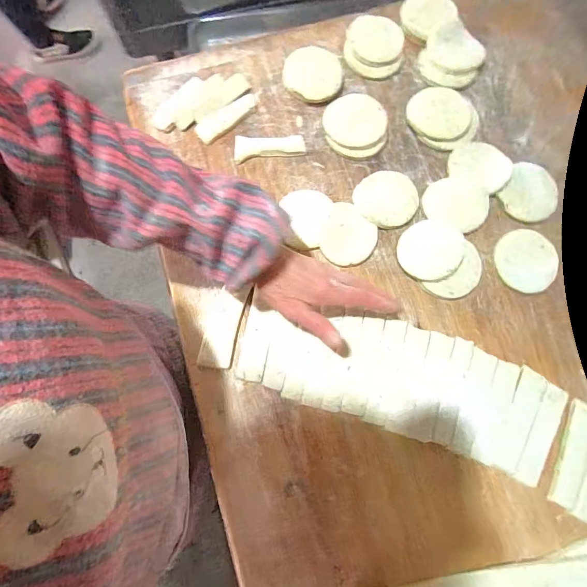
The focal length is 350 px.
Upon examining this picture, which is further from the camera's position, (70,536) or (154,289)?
(154,289)

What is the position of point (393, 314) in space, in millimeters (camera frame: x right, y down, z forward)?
(119, 25, 420)

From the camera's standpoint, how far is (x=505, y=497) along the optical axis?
0.381m

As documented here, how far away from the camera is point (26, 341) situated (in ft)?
0.546

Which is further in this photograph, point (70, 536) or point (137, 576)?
point (137, 576)

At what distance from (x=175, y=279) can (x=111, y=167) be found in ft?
0.615

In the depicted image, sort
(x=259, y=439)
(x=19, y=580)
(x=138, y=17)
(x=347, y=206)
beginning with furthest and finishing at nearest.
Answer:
(x=138, y=17)
(x=347, y=206)
(x=259, y=439)
(x=19, y=580)

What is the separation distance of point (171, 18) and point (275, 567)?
3.676ft

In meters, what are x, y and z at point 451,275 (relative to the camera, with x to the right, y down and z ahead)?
(0.185, -0.021, 0.416)

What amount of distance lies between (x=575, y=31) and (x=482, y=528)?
66.8cm

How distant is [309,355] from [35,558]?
0.279 meters

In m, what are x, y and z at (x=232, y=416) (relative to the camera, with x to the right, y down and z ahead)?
(-0.068, 0.137, 0.394)

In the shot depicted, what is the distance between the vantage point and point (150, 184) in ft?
0.930

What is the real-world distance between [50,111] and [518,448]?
1.679ft

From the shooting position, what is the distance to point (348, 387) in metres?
0.393

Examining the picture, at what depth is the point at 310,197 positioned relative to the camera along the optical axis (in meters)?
0.443

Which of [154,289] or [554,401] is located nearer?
[554,401]

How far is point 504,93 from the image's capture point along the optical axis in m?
0.491

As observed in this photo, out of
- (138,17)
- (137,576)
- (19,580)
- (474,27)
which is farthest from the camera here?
(138,17)

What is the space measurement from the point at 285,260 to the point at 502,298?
27.3cm

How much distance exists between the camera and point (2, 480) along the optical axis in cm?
15.7

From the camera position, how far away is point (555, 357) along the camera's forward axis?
40.8 cm

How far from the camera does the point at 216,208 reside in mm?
302
